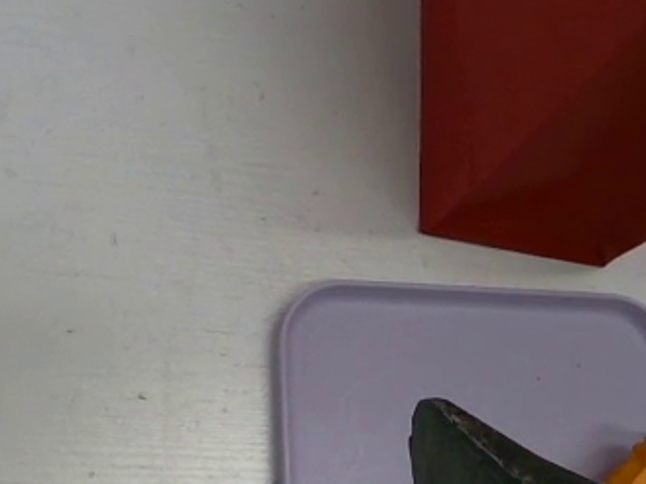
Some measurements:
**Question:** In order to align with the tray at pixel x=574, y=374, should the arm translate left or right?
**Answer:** right

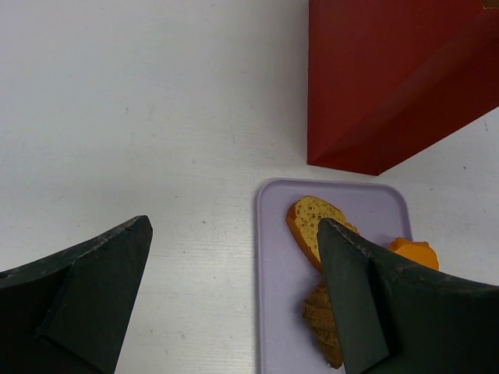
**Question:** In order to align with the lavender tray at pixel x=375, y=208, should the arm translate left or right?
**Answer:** right

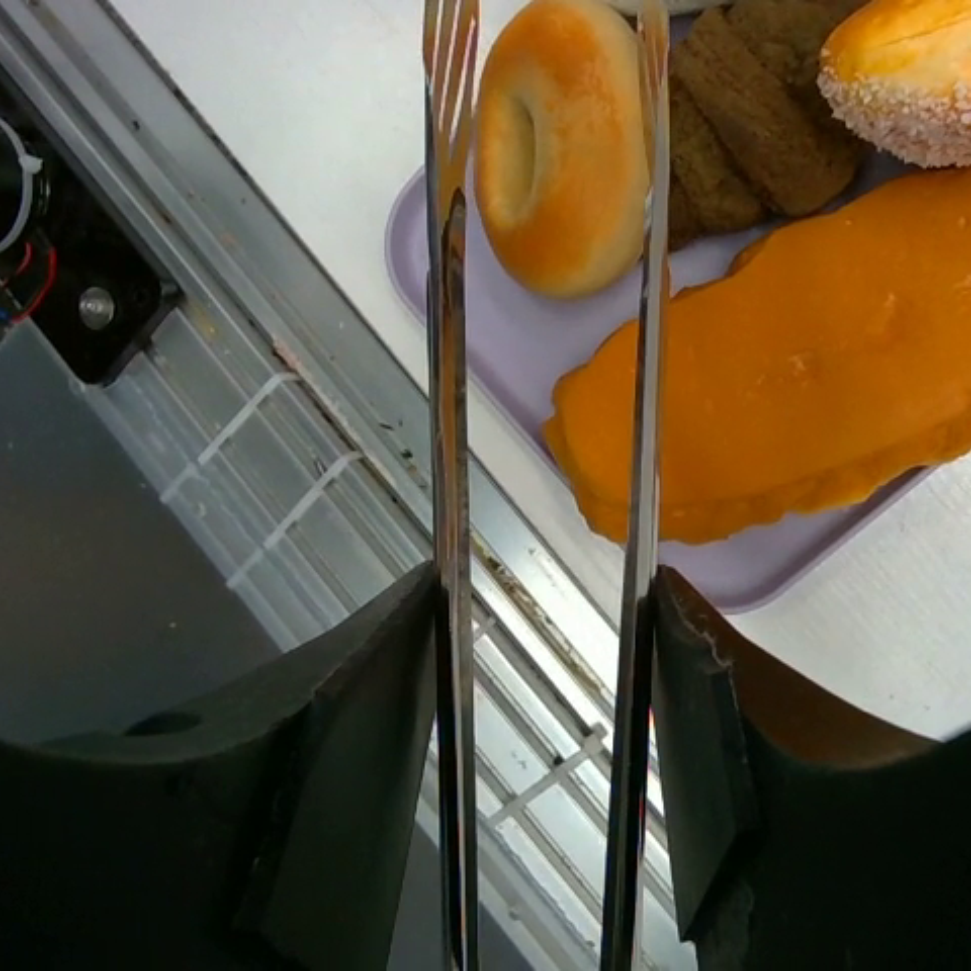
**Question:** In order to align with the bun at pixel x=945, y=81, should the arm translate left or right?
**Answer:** right

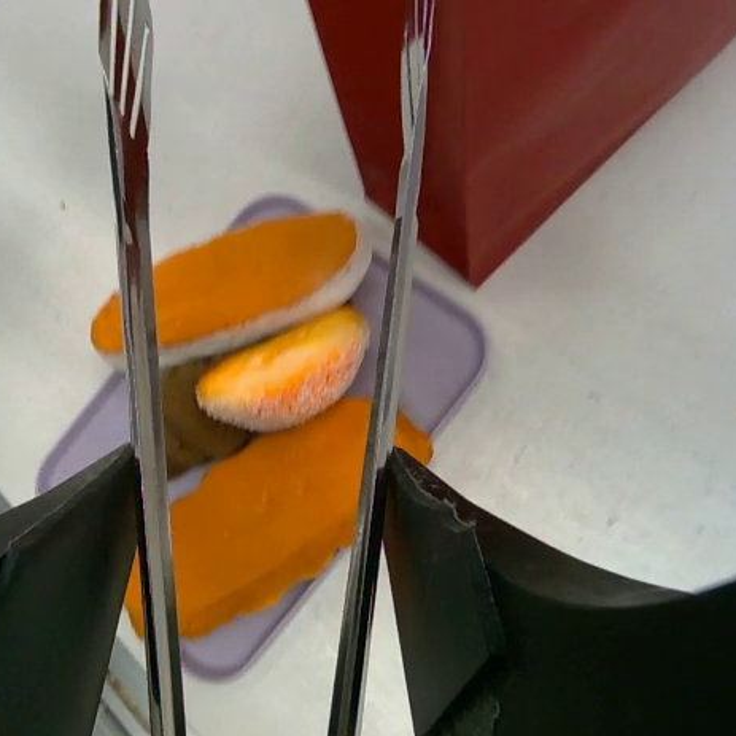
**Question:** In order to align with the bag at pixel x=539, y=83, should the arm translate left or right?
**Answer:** right

